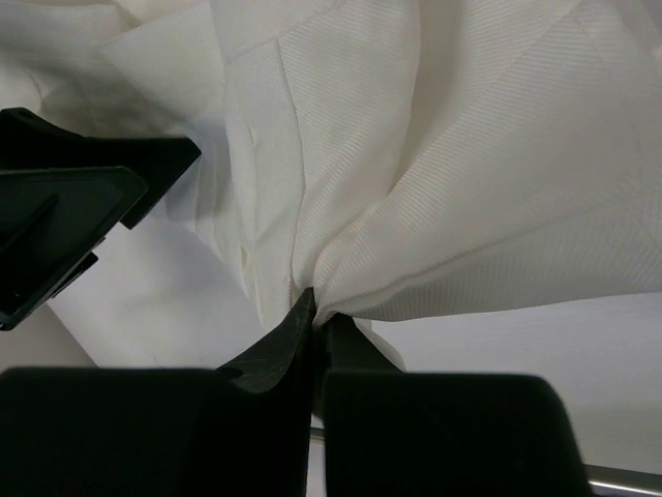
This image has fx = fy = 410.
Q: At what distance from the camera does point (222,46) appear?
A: 18.6 cm
